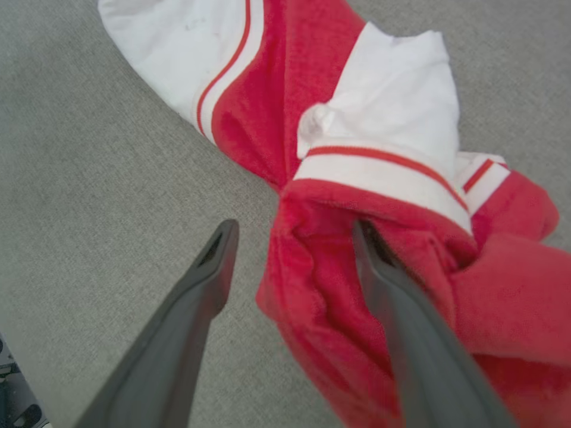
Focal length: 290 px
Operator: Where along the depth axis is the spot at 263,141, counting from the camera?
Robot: 13.4 cm
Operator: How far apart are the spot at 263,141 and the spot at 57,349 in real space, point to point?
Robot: 17.4 cm
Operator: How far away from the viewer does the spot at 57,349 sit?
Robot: 17.0 cm
